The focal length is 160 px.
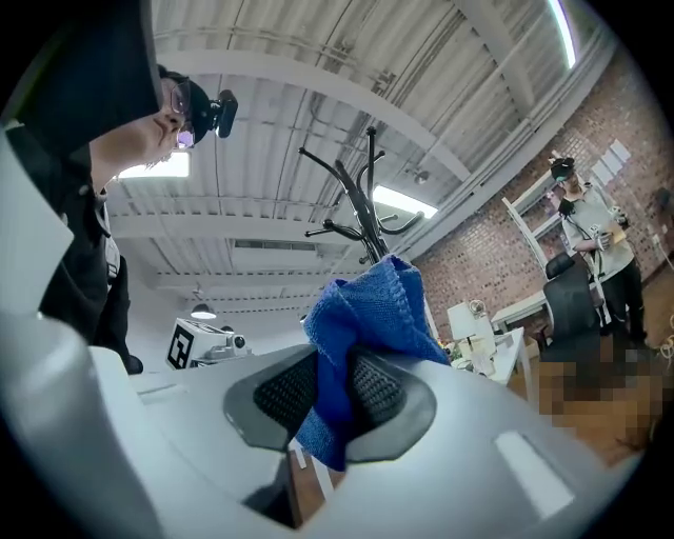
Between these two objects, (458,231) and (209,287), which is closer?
(458,231)

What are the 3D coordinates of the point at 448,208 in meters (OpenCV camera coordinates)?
(1.977, -1.002, 2.345)

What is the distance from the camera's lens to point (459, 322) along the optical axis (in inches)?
27.69

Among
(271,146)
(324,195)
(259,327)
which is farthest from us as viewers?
(259,327)

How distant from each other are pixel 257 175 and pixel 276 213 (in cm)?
67.6

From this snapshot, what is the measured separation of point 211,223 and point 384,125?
2.584 m

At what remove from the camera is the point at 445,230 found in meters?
2.710

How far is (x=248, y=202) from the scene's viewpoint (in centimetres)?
196.1

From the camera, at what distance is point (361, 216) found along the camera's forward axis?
39.6 centimetres

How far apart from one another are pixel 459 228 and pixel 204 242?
4.660 meters

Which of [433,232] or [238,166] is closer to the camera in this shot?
[238,166]

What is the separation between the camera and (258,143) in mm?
1341

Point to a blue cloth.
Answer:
[362,315]

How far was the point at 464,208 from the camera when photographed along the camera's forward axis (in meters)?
2.332

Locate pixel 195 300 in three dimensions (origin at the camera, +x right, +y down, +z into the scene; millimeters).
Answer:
(-4673, 1153, 4248)

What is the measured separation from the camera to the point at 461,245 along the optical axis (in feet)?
8.024

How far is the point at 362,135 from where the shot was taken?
4.933ft

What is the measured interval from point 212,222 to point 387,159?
258.0 cm
